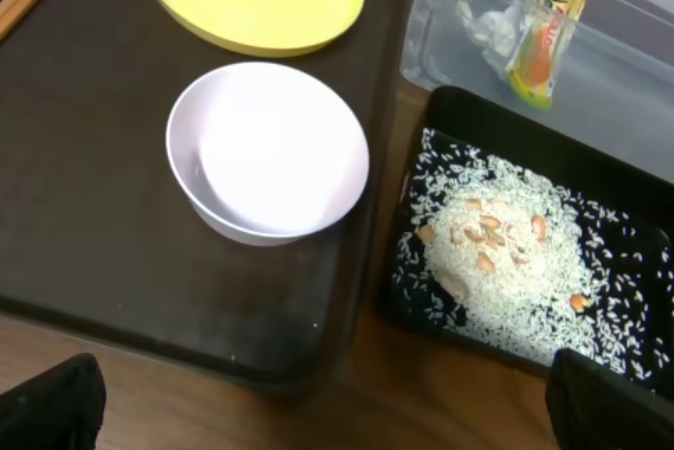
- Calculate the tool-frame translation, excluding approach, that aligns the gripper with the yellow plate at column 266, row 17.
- left by 42mm and up by 73mm
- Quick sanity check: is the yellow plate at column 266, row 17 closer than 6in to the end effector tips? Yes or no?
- no
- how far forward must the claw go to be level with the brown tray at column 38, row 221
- 163mm
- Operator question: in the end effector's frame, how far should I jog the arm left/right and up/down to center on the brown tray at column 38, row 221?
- left by 162mm and down by 34mm
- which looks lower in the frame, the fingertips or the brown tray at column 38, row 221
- the fingertips
